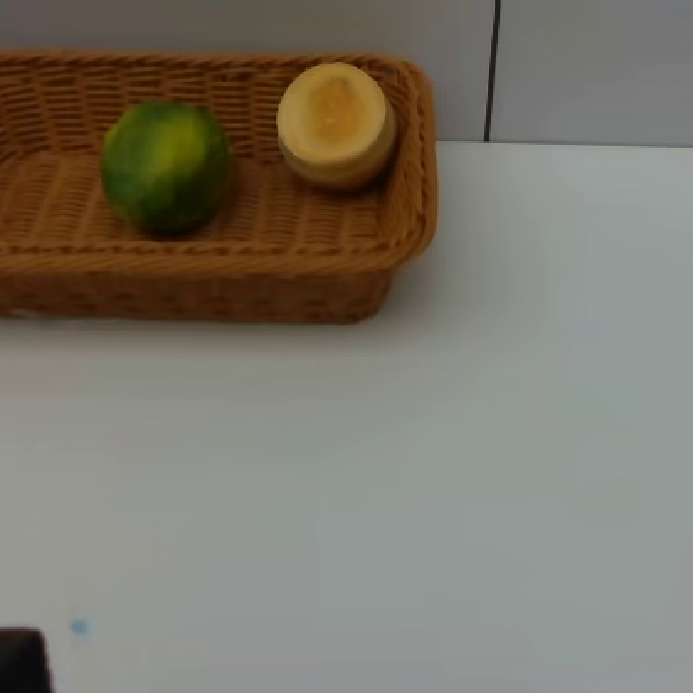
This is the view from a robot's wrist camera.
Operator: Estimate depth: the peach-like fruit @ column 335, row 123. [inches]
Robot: 22.2
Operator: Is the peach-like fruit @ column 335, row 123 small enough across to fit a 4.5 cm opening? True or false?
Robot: False.
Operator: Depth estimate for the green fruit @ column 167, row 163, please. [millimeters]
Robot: 536
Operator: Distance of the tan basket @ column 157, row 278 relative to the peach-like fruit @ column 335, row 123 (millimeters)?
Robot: 146
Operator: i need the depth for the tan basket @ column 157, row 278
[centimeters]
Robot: 48.9
